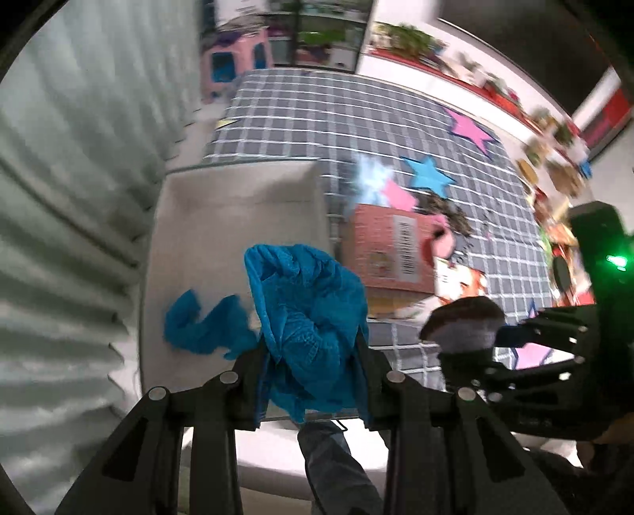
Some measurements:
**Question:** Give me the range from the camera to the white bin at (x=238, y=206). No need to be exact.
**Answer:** 35cm.

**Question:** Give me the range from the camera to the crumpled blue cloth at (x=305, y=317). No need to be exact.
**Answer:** 10cm.

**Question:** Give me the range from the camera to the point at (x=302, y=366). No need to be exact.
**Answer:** 9cm.

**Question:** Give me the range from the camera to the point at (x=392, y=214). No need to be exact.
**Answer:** 21cm.

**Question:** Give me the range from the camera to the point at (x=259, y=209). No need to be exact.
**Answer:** 36cm.

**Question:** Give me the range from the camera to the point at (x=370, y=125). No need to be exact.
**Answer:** 46cm.

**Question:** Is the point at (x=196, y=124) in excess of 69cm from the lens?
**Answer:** Yes.

